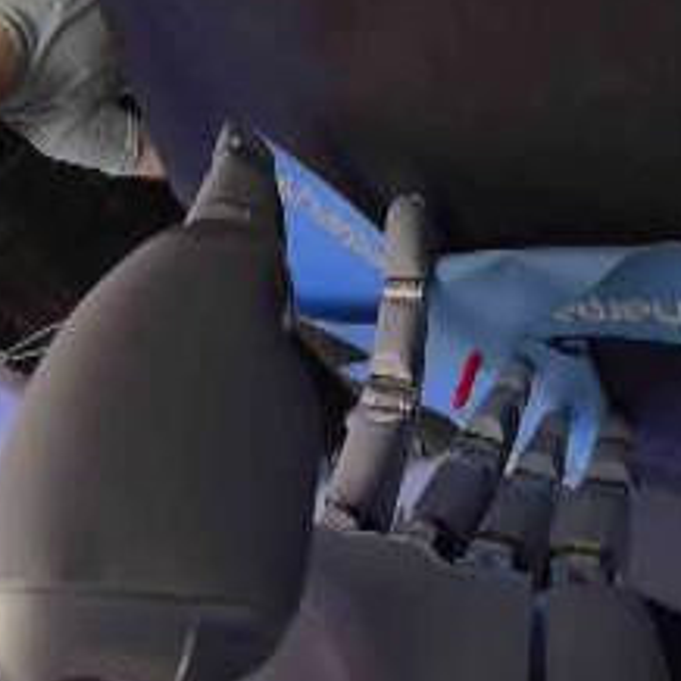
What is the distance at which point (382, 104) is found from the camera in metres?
0.14

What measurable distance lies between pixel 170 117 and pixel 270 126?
15.4 cm

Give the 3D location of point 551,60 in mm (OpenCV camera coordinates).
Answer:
(51, -51, 85)

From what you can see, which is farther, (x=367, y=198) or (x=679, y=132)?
(x=367, y=198)

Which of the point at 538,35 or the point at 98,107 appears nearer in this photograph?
the point at 538,35

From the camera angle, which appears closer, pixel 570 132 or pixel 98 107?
pixel 570 132

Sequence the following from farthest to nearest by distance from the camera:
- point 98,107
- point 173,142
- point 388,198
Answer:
point 98,107
point 173,142
point 388,198

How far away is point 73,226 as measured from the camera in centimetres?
117.4

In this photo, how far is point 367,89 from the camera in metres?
0.14

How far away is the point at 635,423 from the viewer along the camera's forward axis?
6.27 inches

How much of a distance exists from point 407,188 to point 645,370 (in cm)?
10.5

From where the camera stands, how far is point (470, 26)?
93 millimetres

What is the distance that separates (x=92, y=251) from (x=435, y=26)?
1398 mm

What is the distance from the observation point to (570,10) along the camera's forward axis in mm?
73

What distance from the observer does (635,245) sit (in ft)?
0.33

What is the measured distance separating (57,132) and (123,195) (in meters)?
0.64

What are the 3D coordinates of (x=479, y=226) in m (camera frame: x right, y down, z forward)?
(0.050, -0.032, 0.147)

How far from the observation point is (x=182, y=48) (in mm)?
210

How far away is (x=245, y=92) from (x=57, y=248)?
1288mm

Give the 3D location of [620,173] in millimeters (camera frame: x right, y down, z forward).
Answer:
(71, -32, 91)

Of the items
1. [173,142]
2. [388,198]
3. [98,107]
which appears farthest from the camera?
[98,107]

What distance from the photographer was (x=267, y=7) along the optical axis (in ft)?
0.46

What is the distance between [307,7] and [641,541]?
1.033ft
